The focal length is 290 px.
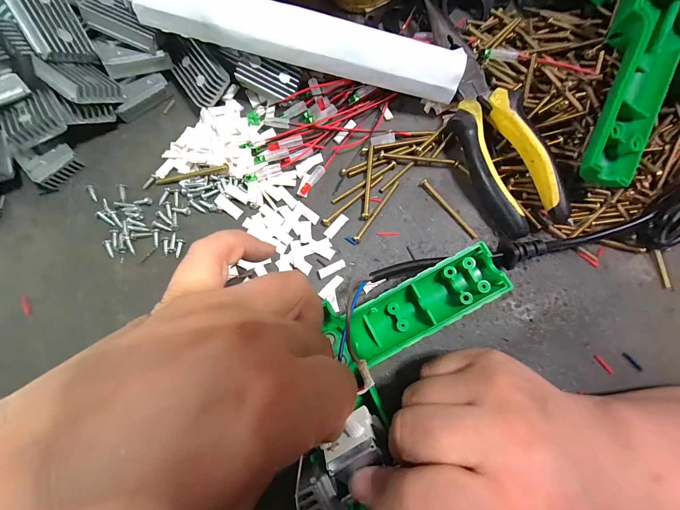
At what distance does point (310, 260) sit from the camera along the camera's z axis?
207 millimetres

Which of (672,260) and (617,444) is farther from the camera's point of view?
(672,260)

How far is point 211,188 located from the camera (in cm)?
21.8

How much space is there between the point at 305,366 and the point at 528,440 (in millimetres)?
91

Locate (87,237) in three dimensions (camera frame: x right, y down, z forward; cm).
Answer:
(-18.5, -1.3, 21.4)

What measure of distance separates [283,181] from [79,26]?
17.8cm

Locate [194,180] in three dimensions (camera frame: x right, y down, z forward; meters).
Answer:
(-0.109, -0.056, 0.219)

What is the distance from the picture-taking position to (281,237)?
0.687ft

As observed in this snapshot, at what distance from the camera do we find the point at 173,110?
239 millimetres

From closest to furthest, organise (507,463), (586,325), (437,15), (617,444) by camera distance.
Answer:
(507,463), (617,444), (586,325), (437,15)

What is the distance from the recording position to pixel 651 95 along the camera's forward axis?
7.51 inches

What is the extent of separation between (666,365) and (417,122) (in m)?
0.243

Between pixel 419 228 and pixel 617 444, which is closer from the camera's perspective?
pixel 617 444

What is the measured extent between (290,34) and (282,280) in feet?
0.576

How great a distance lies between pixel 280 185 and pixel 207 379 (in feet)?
0.547

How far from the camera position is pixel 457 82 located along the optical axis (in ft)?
0.681

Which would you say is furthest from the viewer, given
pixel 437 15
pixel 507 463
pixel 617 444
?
pixel 437 15

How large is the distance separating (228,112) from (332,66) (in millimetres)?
89

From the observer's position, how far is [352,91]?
0.732ft

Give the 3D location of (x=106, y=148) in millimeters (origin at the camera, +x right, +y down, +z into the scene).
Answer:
(-182, -83, 228)

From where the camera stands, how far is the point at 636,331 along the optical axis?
197 mm

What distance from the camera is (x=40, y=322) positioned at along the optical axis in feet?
0.652

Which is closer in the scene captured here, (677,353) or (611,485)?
(611,485)
